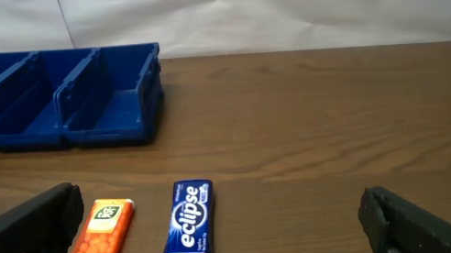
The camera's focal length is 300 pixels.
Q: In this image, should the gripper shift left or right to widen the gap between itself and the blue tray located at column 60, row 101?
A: right
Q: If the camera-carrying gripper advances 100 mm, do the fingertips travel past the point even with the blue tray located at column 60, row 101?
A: No.
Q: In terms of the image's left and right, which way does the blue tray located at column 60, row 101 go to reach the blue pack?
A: right
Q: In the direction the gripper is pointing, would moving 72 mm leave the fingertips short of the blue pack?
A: Yes.
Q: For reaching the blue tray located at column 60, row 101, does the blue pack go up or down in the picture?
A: up
